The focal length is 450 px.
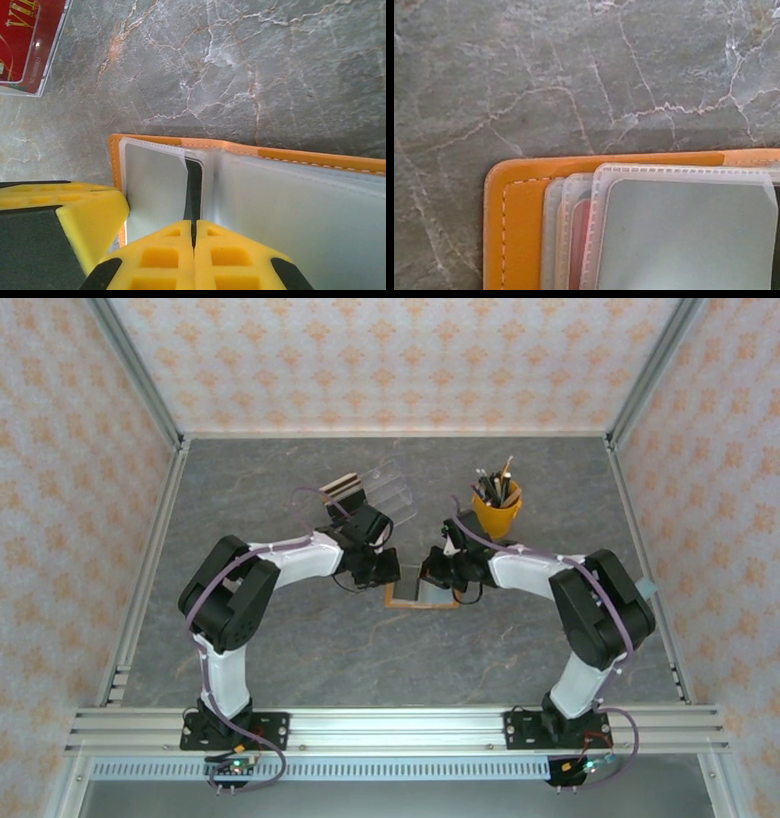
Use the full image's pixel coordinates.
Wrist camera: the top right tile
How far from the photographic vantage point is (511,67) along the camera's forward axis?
0.273 ft

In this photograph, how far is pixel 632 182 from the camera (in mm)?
95

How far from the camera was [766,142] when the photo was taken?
0.12 m

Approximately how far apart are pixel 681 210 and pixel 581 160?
27mm

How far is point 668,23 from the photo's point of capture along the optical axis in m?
0.10

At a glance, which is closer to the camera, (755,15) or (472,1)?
(472,1)

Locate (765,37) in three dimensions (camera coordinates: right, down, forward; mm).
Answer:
(44, -27, 113)

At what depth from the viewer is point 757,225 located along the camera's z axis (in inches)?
4.40

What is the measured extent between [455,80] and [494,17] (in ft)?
0.04

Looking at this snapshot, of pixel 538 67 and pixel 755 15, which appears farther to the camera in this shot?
pixel 755 15

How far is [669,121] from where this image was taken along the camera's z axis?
10.4 centimetres

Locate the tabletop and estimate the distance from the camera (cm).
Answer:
(394, 69), 7.4 cm

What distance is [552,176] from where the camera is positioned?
8.9 cm

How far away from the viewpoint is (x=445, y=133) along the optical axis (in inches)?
3.13

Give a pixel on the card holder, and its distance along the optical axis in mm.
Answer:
(522, 240), 87 mm

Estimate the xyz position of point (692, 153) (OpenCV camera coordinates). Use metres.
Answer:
(0.025, 0.002, 0.108)

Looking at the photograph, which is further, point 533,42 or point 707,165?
point 707,165

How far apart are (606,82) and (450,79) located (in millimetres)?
32

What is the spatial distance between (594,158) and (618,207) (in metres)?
0.01
